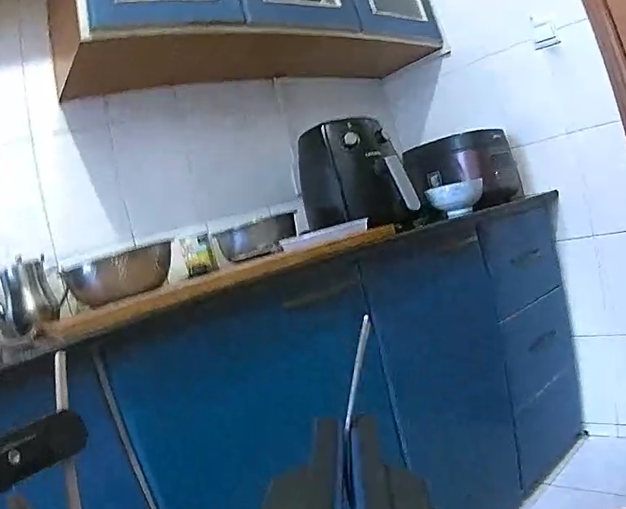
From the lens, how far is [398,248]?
95.1cm

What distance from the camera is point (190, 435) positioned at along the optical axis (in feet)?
2.180

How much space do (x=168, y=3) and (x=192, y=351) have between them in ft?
2.413

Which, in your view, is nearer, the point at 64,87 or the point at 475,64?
the point at 64,87

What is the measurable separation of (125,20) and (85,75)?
0.192 meters

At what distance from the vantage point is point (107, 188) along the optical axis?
1.141 metres

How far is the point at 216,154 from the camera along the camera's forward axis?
1328mm

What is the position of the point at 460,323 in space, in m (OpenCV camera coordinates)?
(0.317, 0.145, 1.041)

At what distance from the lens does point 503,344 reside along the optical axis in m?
1.138

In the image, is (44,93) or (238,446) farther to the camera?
(44,93)

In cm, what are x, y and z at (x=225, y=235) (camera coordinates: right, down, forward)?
(-19.6, -4.4, 112.5)

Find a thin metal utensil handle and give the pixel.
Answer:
(359, 357)

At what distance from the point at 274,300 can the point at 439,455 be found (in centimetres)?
50.8

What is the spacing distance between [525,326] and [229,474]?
2.827 ft

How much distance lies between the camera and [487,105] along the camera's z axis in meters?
1.457

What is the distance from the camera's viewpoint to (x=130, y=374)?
629 mm

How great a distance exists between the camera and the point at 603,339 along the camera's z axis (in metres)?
1.303

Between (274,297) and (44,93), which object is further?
(44,93)
